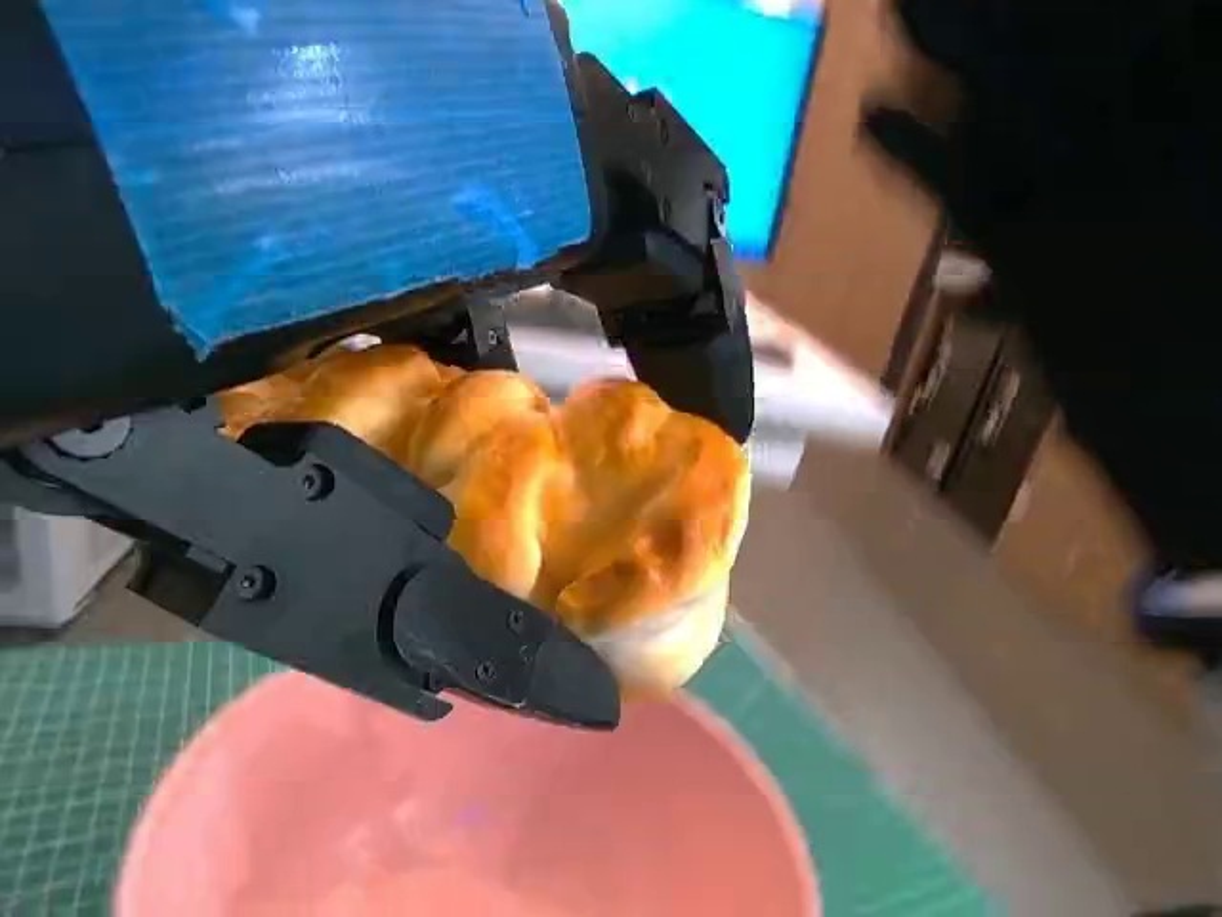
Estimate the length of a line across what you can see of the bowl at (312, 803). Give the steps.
True size ≈ 19.4 cm
Opposite edges: (151, 794), (781, 794)
Size in pixels = 781 - 151 = 630 px
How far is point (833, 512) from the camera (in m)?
2.736
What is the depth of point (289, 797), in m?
0.257
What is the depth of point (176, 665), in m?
0.394
